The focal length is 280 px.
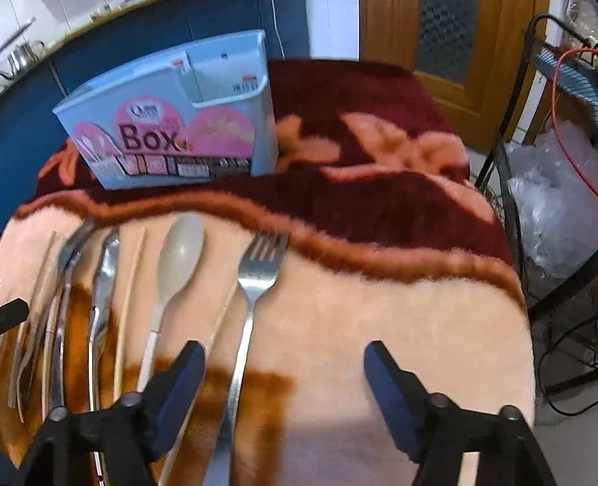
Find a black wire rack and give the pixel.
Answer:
[585, 274]

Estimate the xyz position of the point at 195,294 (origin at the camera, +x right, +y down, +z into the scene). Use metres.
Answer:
(-0.061, 0.030, 0.153)

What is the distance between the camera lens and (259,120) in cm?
18.2

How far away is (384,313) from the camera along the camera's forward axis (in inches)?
5.55

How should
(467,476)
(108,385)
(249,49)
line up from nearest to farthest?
(467,476), (108,385), (249,49)

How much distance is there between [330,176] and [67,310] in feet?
0.728

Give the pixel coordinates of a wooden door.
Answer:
(438, 15)

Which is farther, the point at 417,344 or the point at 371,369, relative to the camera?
the point at 417,344

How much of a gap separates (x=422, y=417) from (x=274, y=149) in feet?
0.738

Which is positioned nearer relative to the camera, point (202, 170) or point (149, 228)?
point (149, 228)

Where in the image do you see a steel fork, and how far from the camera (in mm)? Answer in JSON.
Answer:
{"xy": [245, 321], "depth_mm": 141}

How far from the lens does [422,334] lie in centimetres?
13.2

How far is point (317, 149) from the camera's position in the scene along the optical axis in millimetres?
243

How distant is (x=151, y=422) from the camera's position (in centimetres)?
5.6

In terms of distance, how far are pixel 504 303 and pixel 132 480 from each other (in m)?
0.197

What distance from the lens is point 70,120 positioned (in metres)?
0.158

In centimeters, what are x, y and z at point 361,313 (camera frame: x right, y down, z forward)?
(3.4, 3.7, 14.2)

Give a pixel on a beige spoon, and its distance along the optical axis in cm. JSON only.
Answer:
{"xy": [174, 272], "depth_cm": 15.6}

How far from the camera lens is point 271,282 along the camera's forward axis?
0.147m

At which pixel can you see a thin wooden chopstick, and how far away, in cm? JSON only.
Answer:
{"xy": [126, 294], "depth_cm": 15.5}

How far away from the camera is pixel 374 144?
23.8 centimetres

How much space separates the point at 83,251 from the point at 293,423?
20.9 cm
